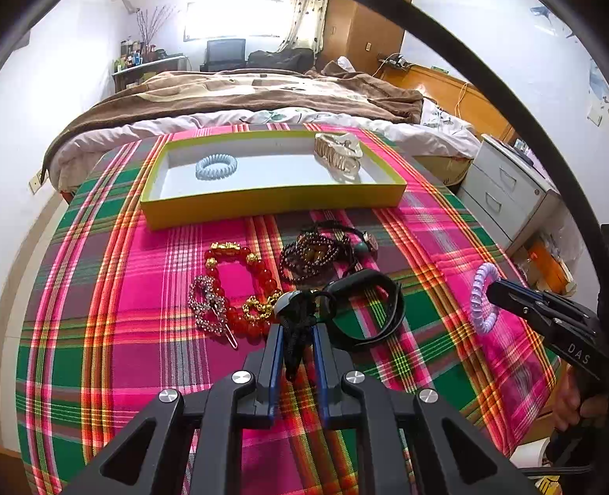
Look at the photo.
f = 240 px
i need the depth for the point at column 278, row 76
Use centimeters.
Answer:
148.1
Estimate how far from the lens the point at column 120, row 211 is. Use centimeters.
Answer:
21.0
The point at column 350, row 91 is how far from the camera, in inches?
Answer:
53.8
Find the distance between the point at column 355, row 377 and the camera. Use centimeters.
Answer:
7.4
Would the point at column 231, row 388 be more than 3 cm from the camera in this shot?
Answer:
yes
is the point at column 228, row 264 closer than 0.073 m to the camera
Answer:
no
